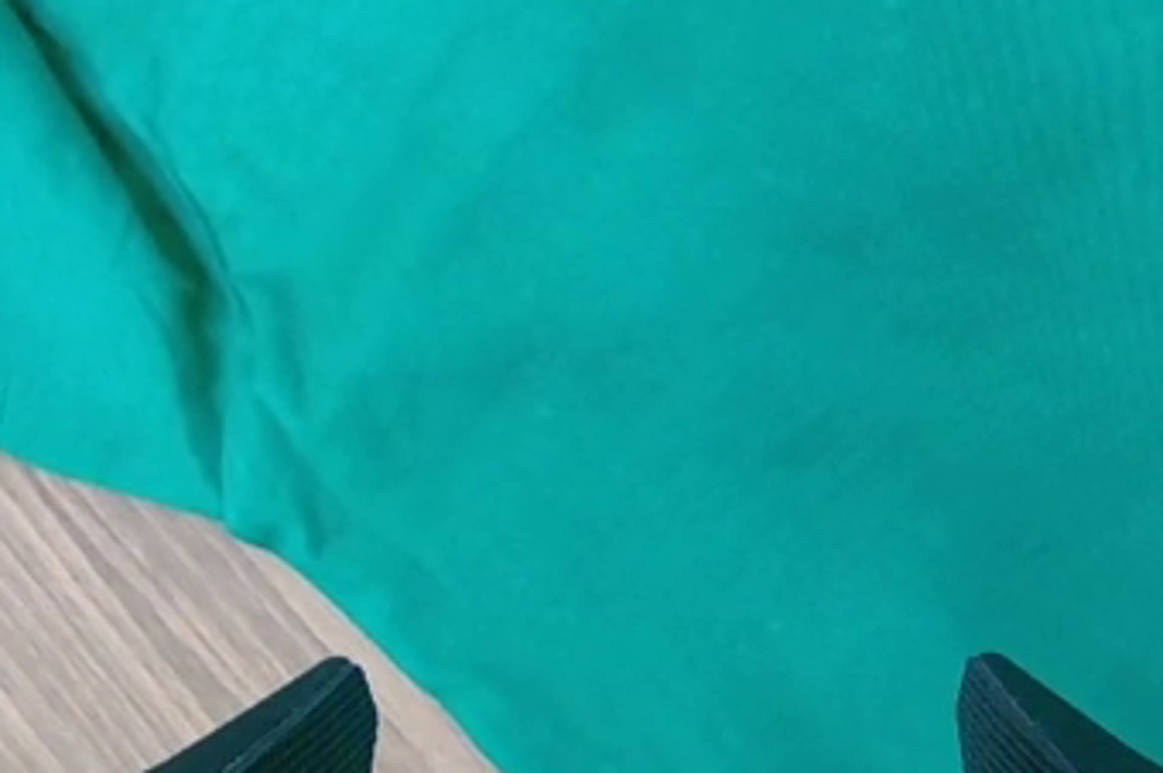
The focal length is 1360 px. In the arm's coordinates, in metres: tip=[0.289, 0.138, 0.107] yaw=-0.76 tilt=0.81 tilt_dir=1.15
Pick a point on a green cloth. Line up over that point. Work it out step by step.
Green cloth: at (764, 196)
Where the gripper would land: (857, 563)
Error right in the picture ≈ -0.015 m
Error up in the picture ≈ 0.063 m
Picture right, in the arm's axes = (cos(yaw), sin(yaw)) = (cos(-0.76), sin(-0.76)) = (0.725, -0.689)
Picture up, in the arm's axes = (-sin(yaw), cos(yaw)) = (0.689, 0.725)
Move = error right × picture right + error up × picture up = -0.015 × (0.725, -0.689) + 0.063 × (0.689, 0.725) = (0.033, 0.056) m
Target = tip + move = (0.289, 0.138) + (0.033, 0.056) = (0.322, 0.194) m
Distance to move = √(0.033² + 0.056²) = 0.065 m
Lined up to begin with (within 0.02 m)? 0.065 ≥ 0.02, so no
